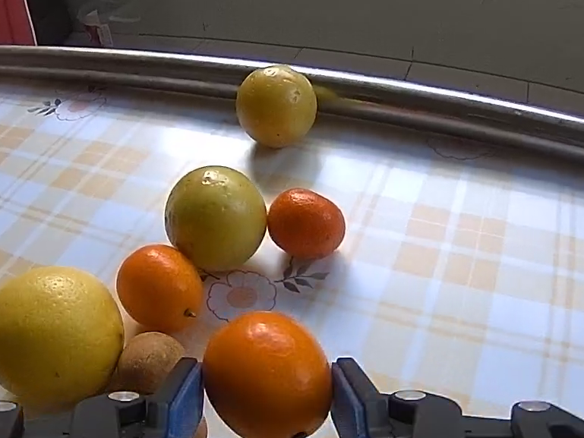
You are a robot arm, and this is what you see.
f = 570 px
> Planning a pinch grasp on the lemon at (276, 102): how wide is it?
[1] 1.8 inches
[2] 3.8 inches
1
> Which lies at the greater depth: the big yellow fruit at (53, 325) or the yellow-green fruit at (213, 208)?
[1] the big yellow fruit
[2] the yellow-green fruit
2
